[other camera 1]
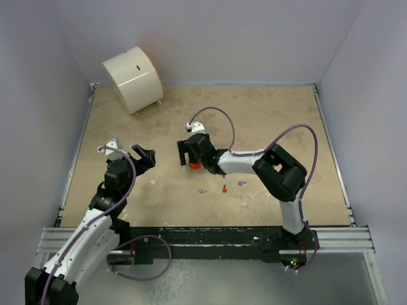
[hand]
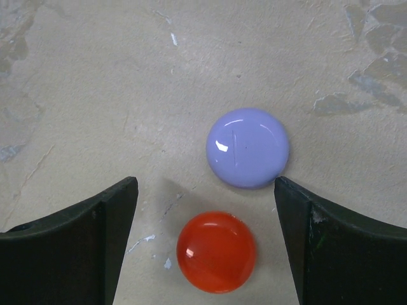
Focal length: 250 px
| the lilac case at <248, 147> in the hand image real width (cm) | 5.0 |
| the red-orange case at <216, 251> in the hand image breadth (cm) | 4.8 |
